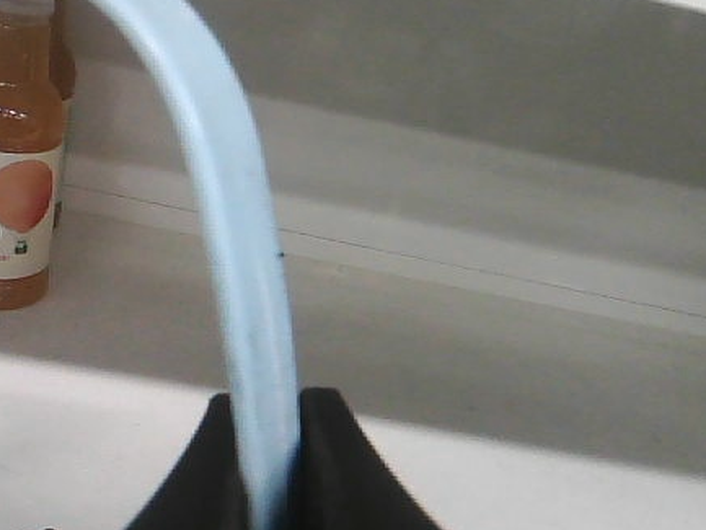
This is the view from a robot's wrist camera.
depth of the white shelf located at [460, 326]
The white shelf located at [460, 326] appears at a camera distance of 24.8 inches.
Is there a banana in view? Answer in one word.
No
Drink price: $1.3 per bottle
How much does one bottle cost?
$1.3 per bottle
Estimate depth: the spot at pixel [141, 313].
The camera's distance to the spot at pixel [141, 313] comes out to 20.6 inches.
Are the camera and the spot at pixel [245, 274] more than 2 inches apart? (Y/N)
Y
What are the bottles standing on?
They are standing on a pale, whitish shelf.
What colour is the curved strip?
The curved strip is light blue.
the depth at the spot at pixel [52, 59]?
The estimated depth of the spot at pixel [52, 59] from the camera is 18.8 inches.
